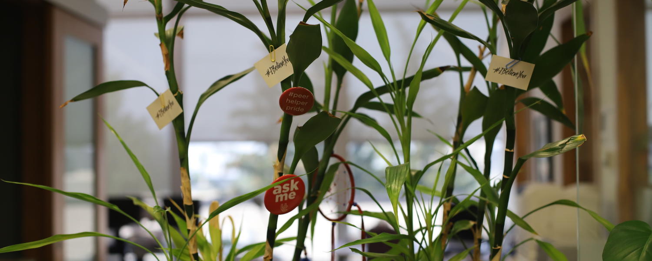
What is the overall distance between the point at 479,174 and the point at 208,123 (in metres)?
4.08

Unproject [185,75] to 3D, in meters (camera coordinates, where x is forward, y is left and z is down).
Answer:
(4.49, 1.42, -0.56)

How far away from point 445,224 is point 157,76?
433cm

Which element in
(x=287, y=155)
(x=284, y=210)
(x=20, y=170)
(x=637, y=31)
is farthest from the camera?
(x=287, y=155)

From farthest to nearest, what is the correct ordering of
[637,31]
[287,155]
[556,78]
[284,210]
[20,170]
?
[287,155] > [556,78] > [20,170] > [637,31] > [284,210]

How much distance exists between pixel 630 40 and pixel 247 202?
3691mm

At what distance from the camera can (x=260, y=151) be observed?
15.0 ft

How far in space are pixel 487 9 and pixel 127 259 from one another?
13.1 ft

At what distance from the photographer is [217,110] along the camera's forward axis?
14.9ft

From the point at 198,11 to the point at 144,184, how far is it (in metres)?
1.88

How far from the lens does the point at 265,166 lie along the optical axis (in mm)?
4562

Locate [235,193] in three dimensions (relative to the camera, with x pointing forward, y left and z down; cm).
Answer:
(461, 94, 65)

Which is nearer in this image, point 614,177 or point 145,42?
point 614,177

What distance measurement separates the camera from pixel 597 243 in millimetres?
1032

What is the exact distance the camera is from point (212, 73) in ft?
15.0

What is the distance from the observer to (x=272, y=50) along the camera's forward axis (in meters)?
0.68

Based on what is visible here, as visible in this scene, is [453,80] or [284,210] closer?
[284,210]

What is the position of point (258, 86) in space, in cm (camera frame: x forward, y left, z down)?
(451, 69, -45)

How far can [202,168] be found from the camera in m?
4.59

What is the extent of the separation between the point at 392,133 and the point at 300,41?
390cm

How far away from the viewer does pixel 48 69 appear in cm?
280

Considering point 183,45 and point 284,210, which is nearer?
point 284,210

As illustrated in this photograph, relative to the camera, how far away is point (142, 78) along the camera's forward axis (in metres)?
4.51
